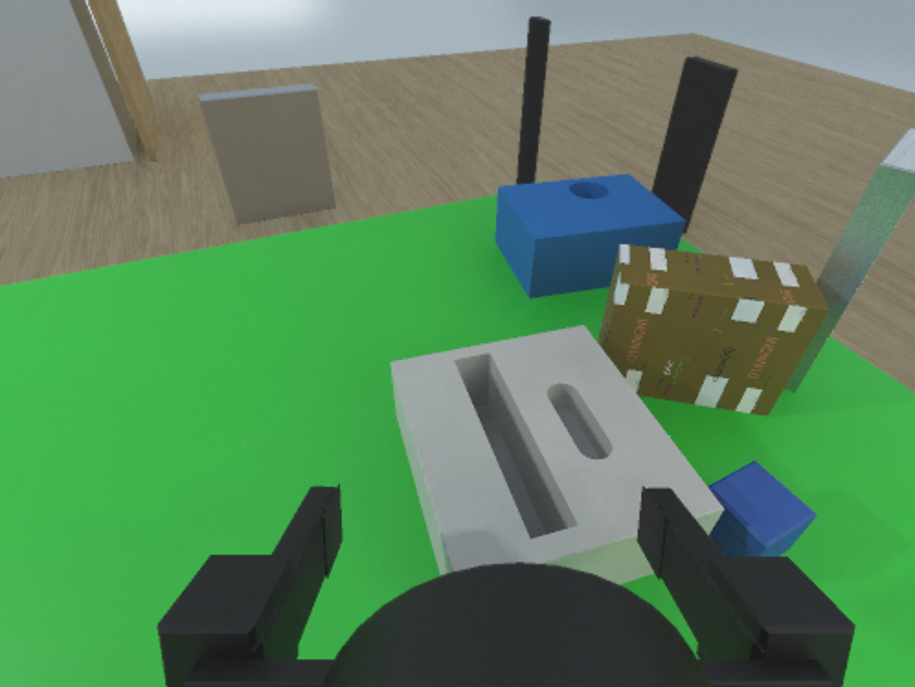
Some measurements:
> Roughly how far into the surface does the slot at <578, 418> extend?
1.5 cm
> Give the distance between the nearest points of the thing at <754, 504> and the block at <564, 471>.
0.7 cm
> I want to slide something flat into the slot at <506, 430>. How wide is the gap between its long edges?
1.8 cm
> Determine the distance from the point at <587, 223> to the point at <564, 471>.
19.6 cm
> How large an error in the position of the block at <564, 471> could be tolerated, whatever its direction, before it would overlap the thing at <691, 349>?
0.7 cm
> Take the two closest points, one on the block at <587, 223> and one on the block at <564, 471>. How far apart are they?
8.0 cm
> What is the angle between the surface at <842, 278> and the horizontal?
90°
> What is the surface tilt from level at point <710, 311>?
90°
